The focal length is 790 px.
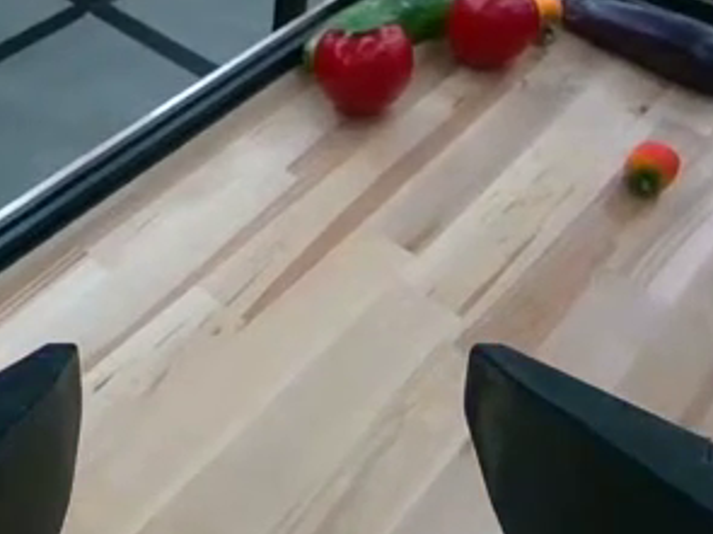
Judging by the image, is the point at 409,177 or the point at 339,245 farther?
the point at 409,177

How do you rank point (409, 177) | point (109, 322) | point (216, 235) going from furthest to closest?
point (409, 177) > point (216, 235) > point (109, 322)

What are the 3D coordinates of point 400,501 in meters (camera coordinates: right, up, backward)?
(0.020, -0.117, -0.404)

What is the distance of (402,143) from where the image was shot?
58.2cm

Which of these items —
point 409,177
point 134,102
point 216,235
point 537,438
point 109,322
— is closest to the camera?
point 537,438

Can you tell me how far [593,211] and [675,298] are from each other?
0.257ft

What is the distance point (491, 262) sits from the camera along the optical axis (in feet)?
1.700

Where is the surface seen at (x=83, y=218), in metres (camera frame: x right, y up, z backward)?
(-0.180, 0.032, -0.496)

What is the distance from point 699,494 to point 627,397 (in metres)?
0.413

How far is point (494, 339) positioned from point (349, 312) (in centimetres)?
8.5

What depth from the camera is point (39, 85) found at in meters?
1.876

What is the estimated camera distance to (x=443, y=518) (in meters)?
0.402

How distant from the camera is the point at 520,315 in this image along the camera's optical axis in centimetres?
49.3

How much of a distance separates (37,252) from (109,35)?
175.4 cm

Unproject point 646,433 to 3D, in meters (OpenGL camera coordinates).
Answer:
(0.028, -0.016, -0.084)

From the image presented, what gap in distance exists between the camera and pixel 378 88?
0.568 metres

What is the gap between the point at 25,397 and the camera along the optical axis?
0.267ft

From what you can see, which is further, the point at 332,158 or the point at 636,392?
the point at 332,158

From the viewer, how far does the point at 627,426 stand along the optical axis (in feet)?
0.281

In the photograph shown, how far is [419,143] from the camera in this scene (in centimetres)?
58.4

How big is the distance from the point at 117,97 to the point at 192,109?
1.433 metres

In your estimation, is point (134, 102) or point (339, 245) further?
point (134, 102)

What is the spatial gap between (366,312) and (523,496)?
1.252 ft
